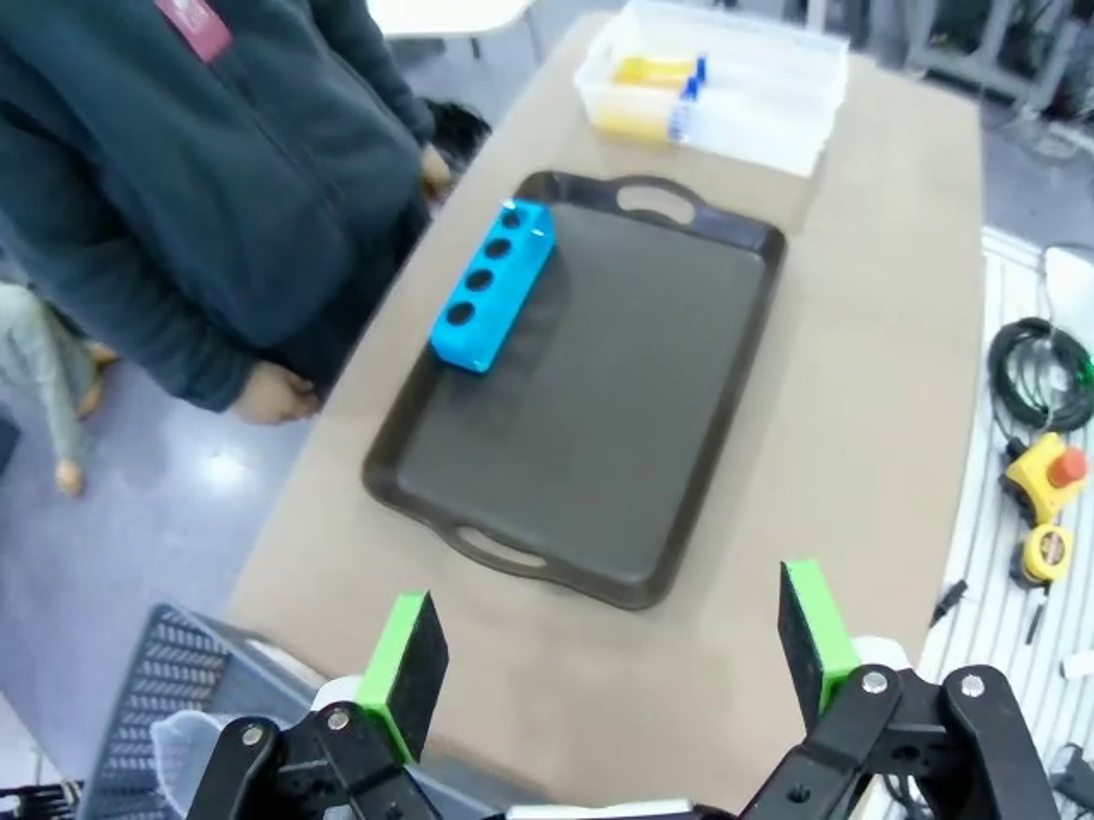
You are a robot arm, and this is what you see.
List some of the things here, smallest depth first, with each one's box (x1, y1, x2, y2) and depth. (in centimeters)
1. gray plastic basket: [79, 605, 315, 820], 45.4 cm
2. yellow tape measure: [1020, 524, 1073, 584], 50.7 cm
3. blue block with holes: [431, 200, 556, 372], 53.8 cm
4. black coiled cable: [988, 318, 1094, 437], 61.3 cm
5. clear plastic bin: [574, 0, 848, 176], 68.1 cm

